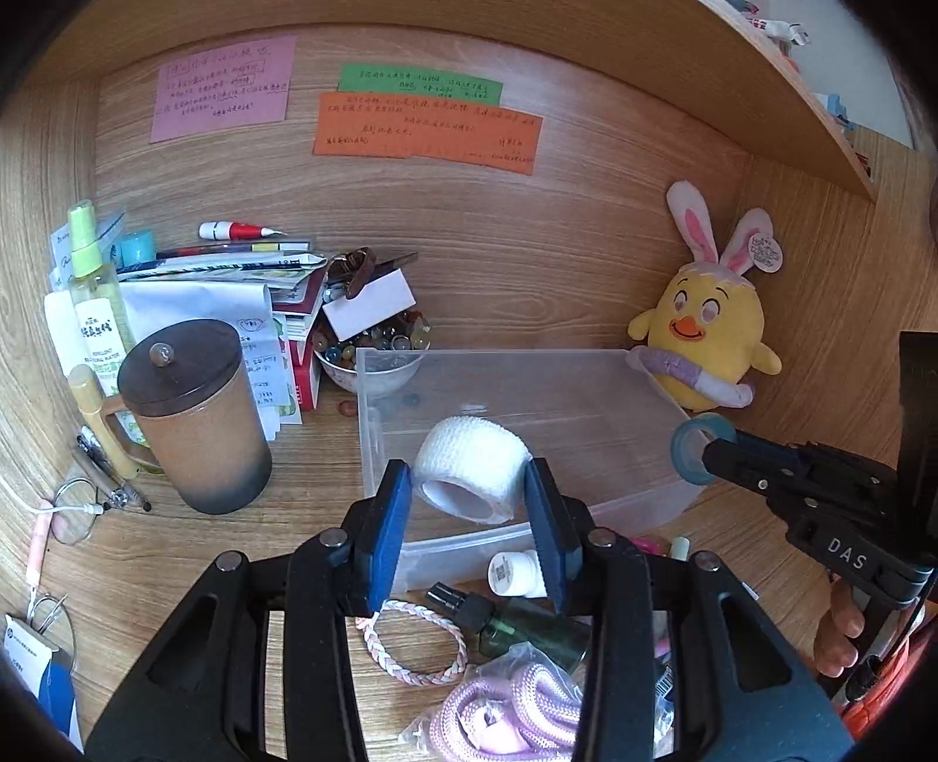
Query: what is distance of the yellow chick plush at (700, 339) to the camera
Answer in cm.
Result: 34.0 cm
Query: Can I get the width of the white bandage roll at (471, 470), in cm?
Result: 3.5 cm
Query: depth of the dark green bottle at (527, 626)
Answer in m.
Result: 0.155 m
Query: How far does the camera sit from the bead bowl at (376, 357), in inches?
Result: 10.5 in
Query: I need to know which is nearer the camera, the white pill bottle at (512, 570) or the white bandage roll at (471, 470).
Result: the white bandage roll
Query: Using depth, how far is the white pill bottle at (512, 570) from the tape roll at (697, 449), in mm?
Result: 121 mm
